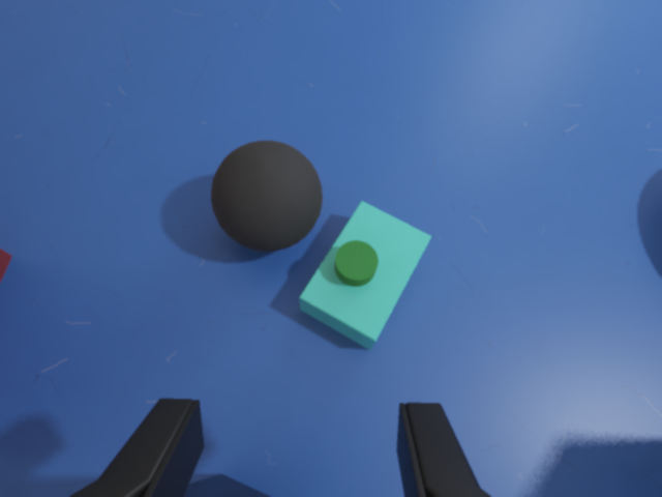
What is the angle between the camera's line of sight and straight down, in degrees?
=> 25
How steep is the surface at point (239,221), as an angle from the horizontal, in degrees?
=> 62
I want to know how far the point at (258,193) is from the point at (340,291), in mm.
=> 61
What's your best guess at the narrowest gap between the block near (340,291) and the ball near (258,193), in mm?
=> 14
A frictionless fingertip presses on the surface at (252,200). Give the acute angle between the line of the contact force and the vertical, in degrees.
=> 36
